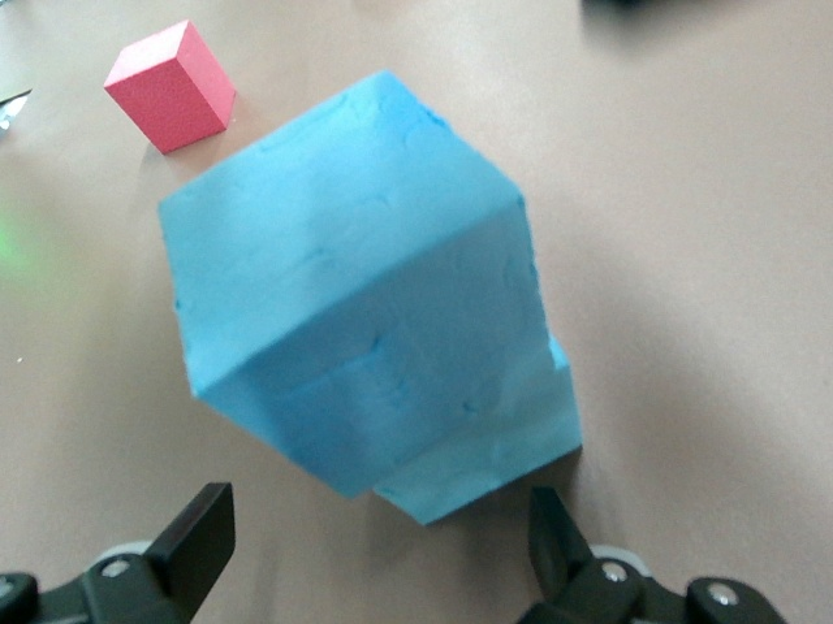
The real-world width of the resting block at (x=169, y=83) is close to 79 millimeters.
